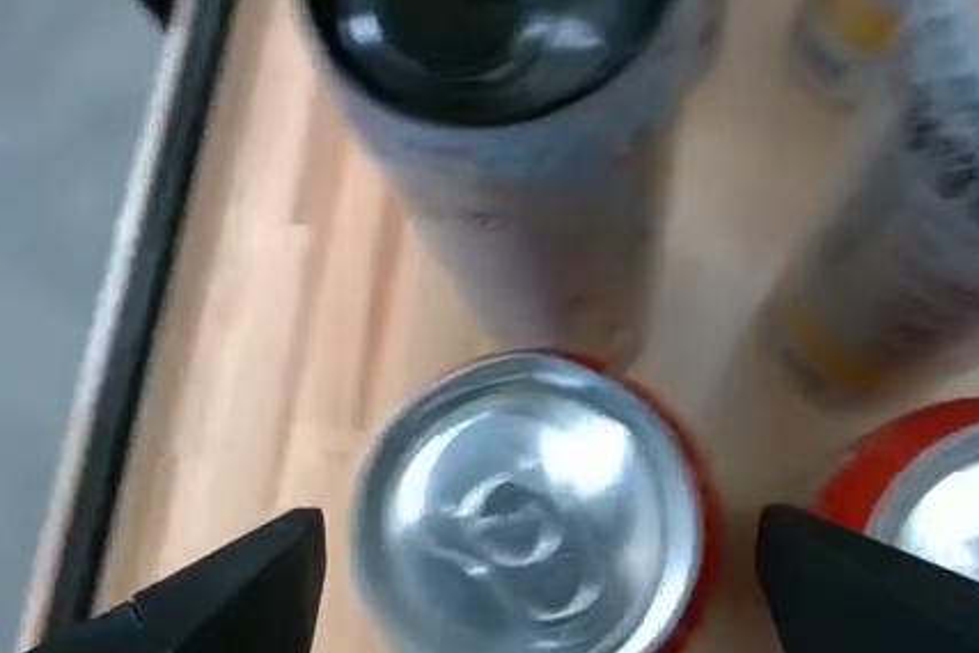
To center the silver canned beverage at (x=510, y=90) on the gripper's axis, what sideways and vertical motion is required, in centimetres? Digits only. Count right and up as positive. [-0.6, 6.2]
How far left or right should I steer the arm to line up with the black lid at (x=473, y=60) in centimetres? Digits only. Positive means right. -1.1
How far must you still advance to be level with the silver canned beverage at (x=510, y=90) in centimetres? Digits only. 0.7
